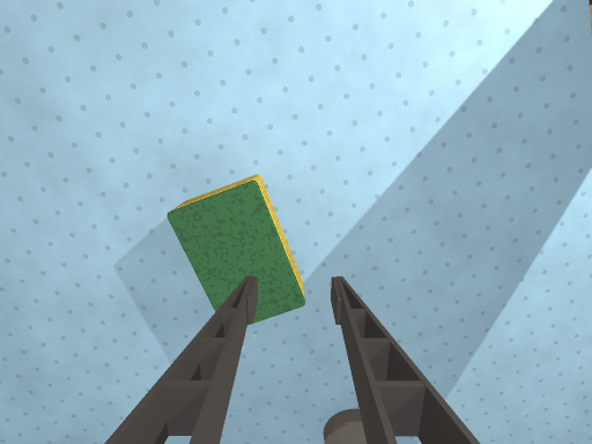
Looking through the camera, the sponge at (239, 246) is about 23 centimeters away.
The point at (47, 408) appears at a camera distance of 32 centimeters.
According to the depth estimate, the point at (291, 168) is 26 centimeters from the camera.
